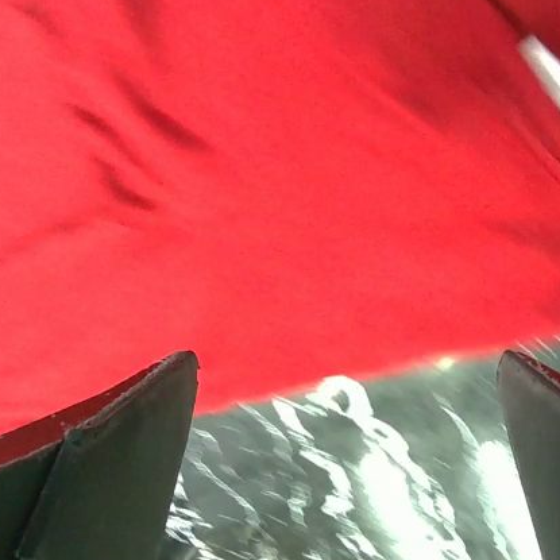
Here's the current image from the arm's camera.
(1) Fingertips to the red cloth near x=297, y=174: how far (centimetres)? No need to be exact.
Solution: 12
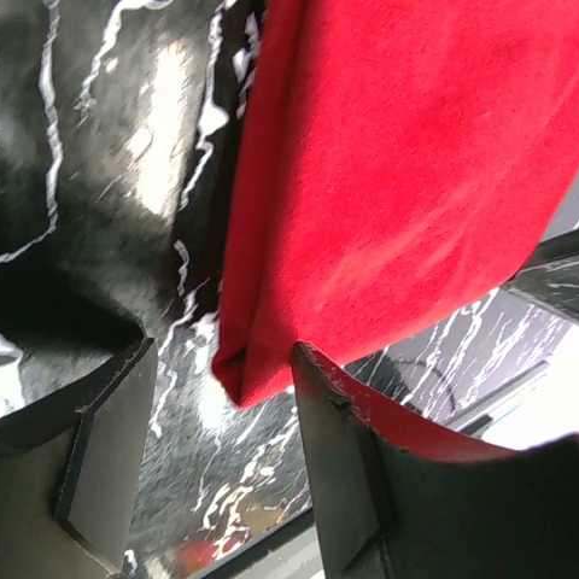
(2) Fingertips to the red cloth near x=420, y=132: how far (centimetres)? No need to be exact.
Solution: 10
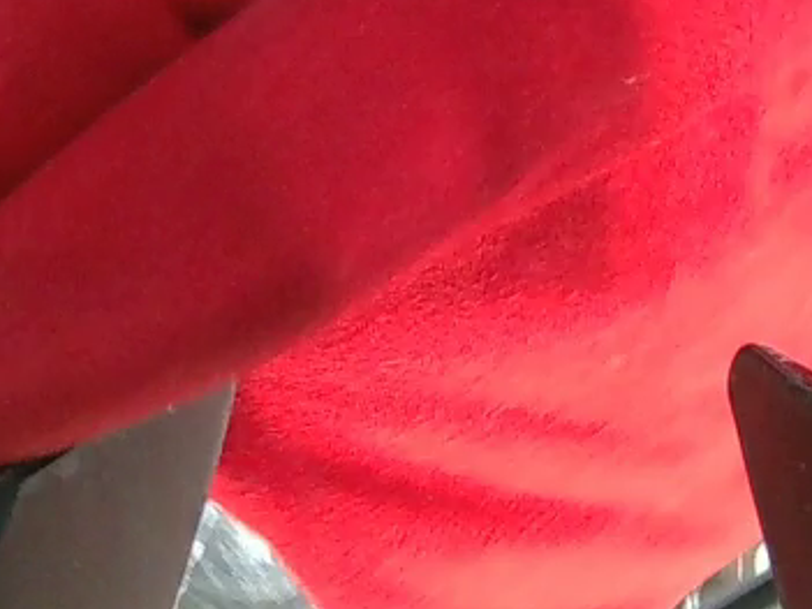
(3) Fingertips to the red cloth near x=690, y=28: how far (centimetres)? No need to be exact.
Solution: 6
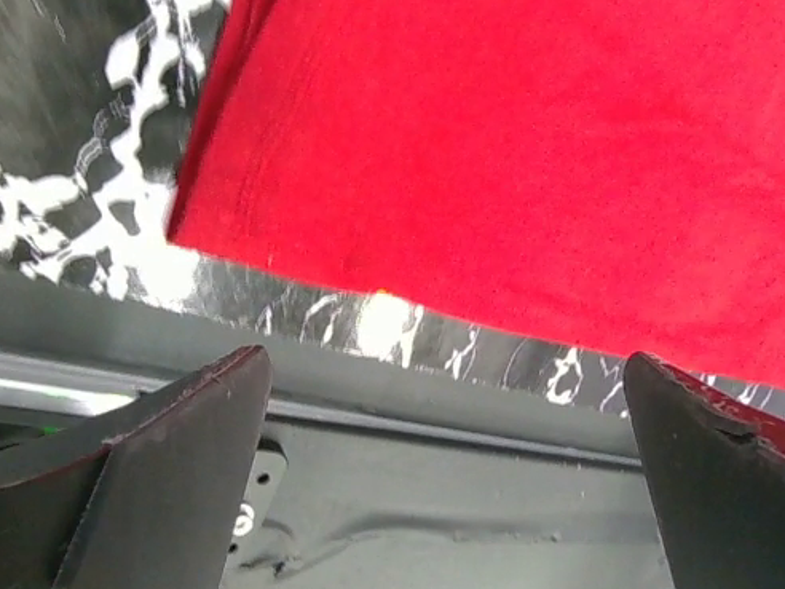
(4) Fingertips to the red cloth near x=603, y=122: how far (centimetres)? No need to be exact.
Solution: 21
